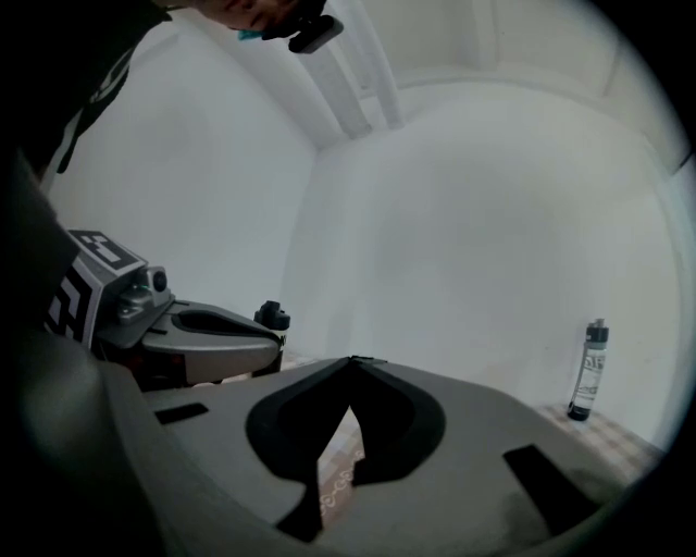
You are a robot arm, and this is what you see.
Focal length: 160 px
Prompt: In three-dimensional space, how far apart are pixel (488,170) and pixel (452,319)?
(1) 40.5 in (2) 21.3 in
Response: 2

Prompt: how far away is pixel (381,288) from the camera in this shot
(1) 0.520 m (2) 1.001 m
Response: 1

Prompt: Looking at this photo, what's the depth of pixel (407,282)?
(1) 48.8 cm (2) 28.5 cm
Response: 1

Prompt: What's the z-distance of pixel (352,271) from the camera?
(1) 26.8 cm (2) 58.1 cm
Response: 2

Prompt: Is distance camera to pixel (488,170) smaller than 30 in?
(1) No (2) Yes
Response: 2

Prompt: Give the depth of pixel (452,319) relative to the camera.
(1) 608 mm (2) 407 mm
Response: 2

